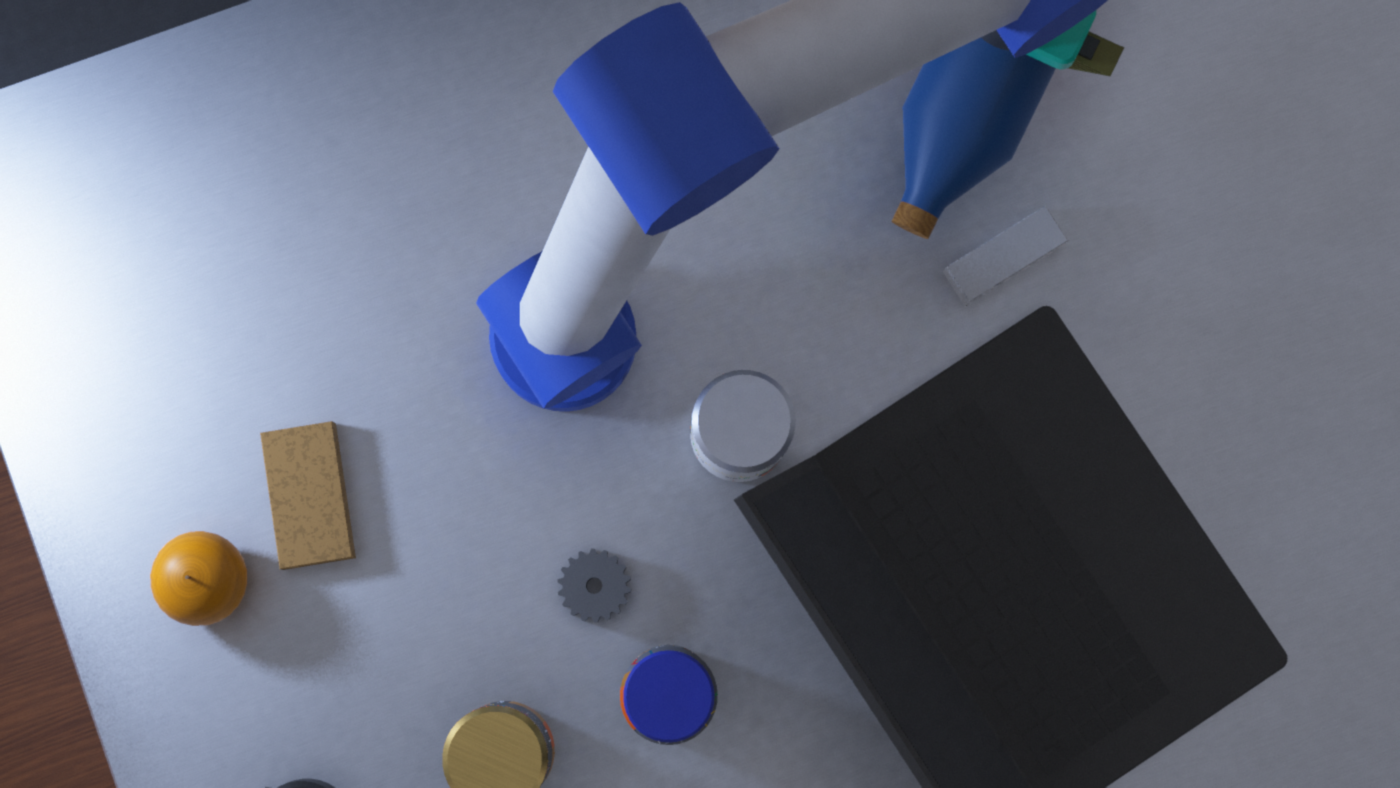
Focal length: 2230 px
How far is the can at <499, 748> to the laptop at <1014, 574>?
0.41 m
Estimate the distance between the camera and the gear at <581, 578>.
1.66 m
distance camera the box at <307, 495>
1.67 m
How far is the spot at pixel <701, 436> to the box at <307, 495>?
0.31 m
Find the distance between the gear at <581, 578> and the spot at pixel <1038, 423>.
0.36 m
